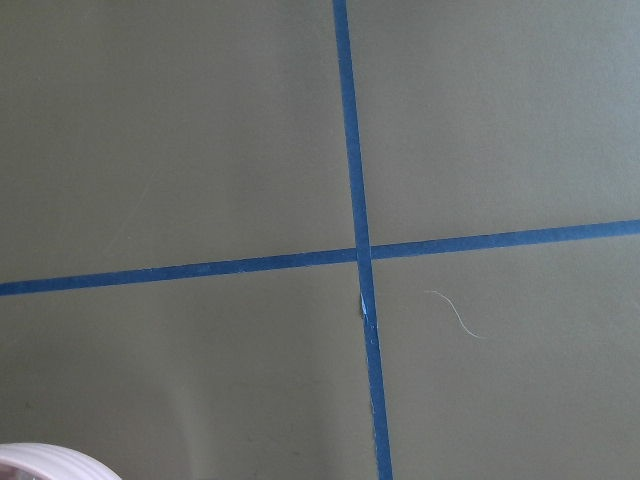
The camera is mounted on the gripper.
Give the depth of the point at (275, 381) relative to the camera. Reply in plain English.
The depth is 33.9 cm.
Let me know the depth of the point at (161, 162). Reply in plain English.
Roughly 35.7 cm.
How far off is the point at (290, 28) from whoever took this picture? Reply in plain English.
35.6 cm, roughly.
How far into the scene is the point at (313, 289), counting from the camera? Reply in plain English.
34.2 cm.
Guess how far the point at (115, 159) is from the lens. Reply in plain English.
Looks like 35.9 cm.
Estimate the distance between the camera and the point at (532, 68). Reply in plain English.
The depth is 34.2 cm.
